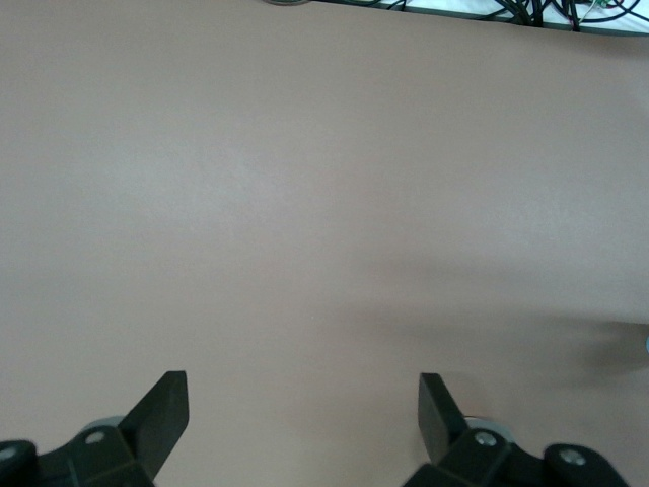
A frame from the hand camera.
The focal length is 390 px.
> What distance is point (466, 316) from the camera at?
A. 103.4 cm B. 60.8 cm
B. 60.8 cm
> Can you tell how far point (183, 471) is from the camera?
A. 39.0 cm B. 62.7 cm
B. 62.7 cm
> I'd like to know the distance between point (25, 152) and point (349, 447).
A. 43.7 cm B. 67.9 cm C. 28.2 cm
B. 67.9 cm
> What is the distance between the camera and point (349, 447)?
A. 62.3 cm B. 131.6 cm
A. 62.3 cm
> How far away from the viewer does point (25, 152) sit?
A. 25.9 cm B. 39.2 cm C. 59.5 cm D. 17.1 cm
C. 59.5 cm
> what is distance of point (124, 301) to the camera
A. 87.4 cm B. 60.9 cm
B. 60.9 cm
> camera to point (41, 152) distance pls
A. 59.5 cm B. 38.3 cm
A. 59.5 cm
